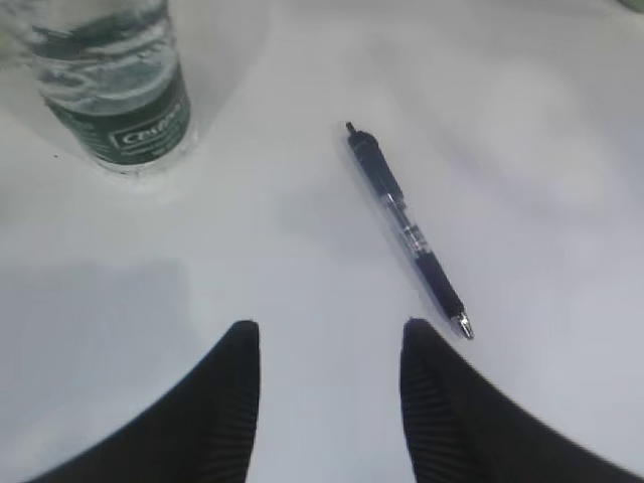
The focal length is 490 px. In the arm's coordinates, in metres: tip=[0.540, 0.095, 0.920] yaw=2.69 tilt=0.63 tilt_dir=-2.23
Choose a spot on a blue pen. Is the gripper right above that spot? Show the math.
Blue pen: pixel (407, 229)
Going straight down, the gripper lands at: (285, 351)
Error right in the image ≈ 0.070 m
Error up in the image ≈ 0.069 m
Image right, in the arm's axes = (cos(yaw), sin(yaw)) = (cos(2.69), sin(2.69)) = (-0.900, 0.436)
Image up, in the arm's axes = (-sin(yaw), cos(yaw)) = (-0.436, -0.900)
Move = error right · image right + error up · image up = 0.070 · (-0.900, 0.436) + 0.069 · (-0.436, -0.900) = (-0.093, -0.032) m
New position = tip + move = (0.540, 0.095) + (-0.093, -0.032) = (0.447, 0.063) m
Distance to move = √((-0.093)² + (-0.032)²) = 0.098 m
Lined up (within 0.02 m)? 0.098 ≥ 0.02, so no
